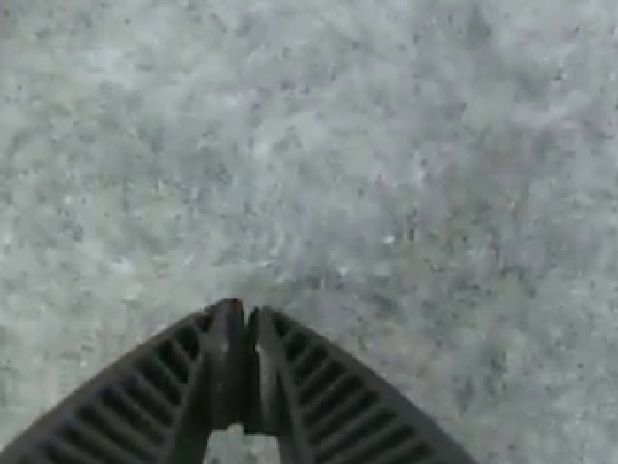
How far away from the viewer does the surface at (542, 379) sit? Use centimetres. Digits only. 17
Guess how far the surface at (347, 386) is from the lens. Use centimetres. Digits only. 11
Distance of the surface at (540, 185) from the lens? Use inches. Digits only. 7
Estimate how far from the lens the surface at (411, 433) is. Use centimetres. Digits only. 10
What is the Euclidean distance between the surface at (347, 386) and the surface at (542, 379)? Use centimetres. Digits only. 7
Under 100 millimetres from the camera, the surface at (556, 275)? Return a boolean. false
